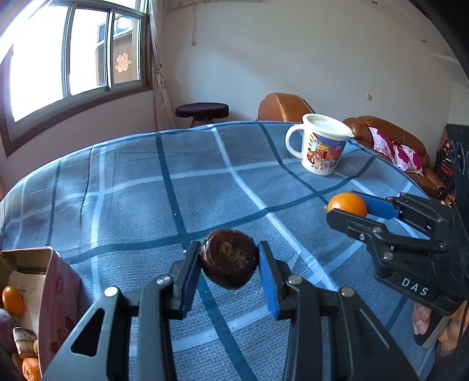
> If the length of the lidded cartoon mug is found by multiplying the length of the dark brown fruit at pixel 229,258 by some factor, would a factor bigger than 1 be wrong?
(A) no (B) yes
(A) no
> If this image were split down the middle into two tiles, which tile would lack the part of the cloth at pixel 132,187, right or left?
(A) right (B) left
(A) right
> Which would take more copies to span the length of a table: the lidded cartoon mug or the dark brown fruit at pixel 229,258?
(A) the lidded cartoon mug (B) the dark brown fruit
(B) the dark brown fruit
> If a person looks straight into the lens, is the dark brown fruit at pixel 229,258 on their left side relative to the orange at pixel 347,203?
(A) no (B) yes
(A) no
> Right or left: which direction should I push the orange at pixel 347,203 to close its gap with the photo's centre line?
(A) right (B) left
(B) left
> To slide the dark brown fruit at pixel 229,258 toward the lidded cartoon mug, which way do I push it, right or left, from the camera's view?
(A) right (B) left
(A) right
